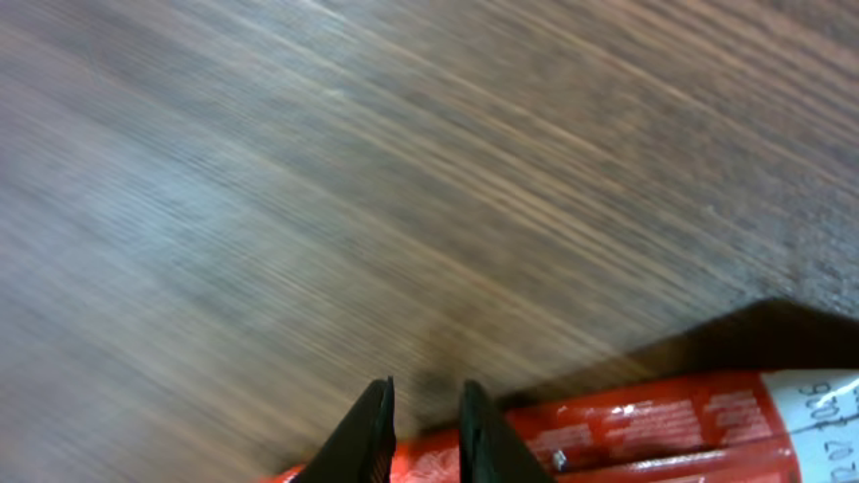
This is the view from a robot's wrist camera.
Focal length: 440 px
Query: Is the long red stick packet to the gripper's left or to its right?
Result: right
